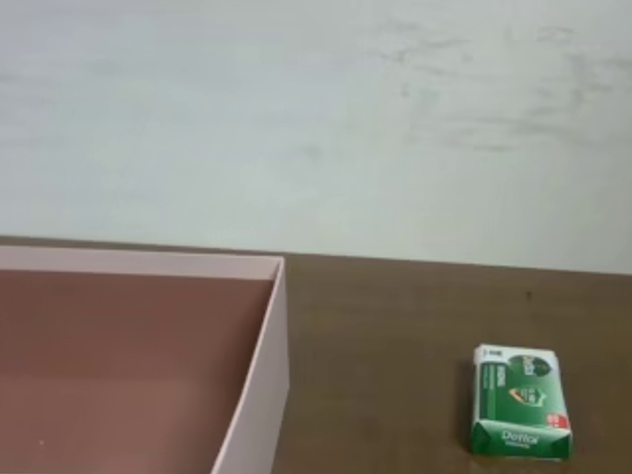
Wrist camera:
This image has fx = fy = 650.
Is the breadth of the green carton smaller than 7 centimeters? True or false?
true
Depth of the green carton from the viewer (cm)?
38
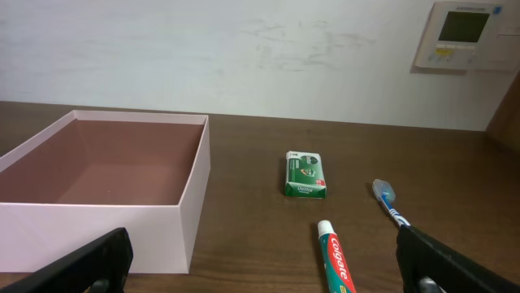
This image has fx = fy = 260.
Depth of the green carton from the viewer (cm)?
37
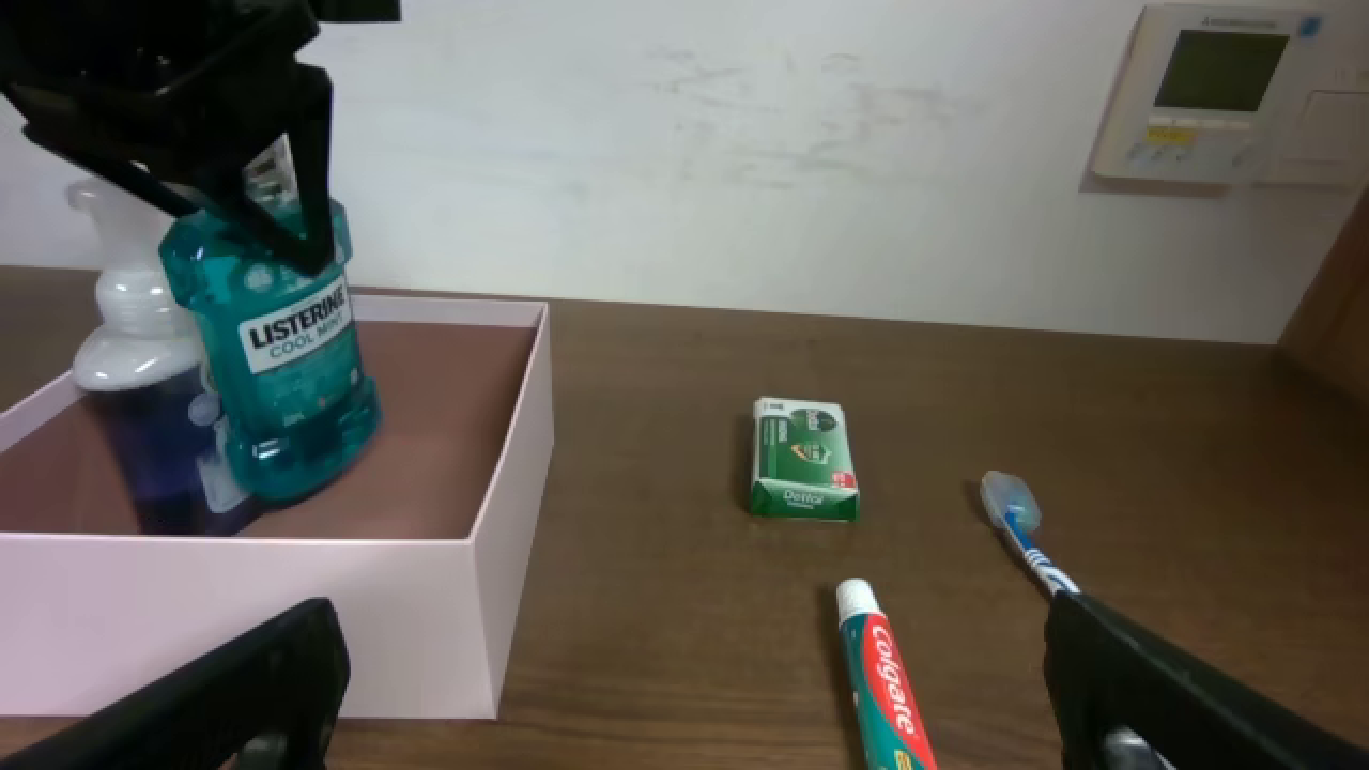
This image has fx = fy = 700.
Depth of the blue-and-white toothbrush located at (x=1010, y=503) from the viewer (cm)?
38
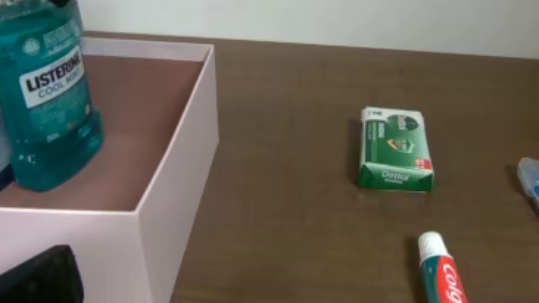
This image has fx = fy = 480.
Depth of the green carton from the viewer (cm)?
36
